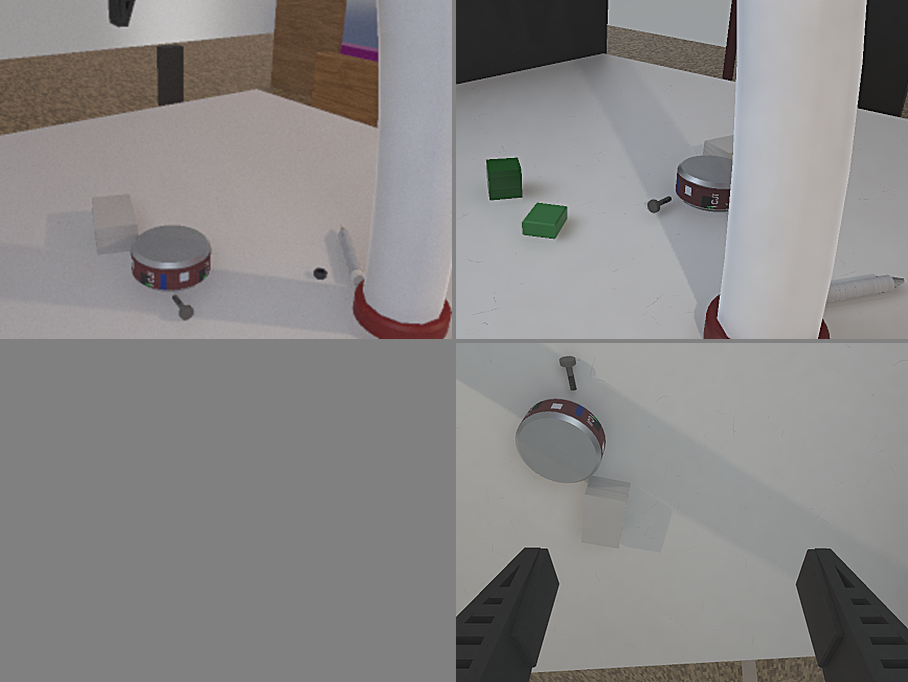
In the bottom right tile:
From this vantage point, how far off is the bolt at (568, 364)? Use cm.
34.5 centimeters.
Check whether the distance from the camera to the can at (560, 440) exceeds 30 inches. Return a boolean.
False
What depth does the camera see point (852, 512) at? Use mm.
477 millimeters.
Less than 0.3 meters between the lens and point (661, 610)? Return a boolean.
False
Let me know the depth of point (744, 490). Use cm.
45.8 centimeters.
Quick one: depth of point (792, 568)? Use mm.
555 millimeters.
